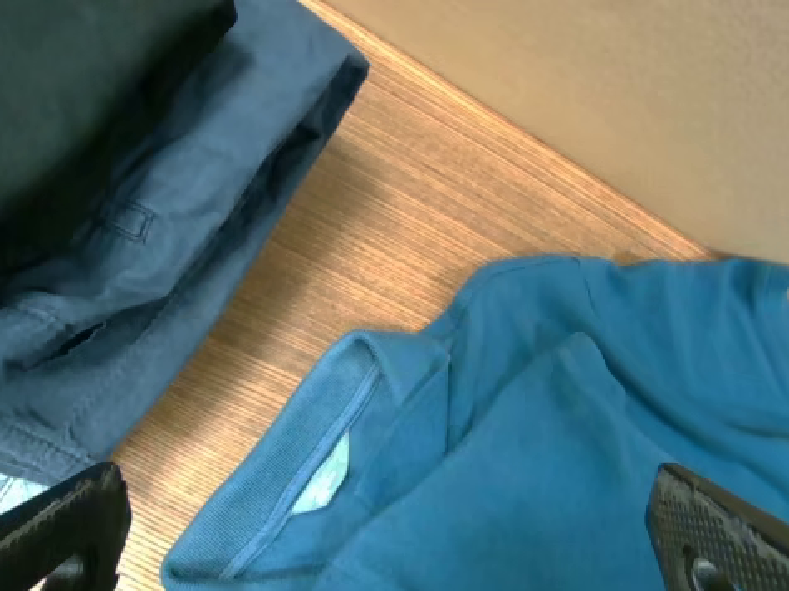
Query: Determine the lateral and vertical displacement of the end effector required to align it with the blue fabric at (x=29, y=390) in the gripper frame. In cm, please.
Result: Left 13.8cm, then down 4.9cm
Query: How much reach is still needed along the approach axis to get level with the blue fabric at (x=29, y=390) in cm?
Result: Roughly 9.7cm
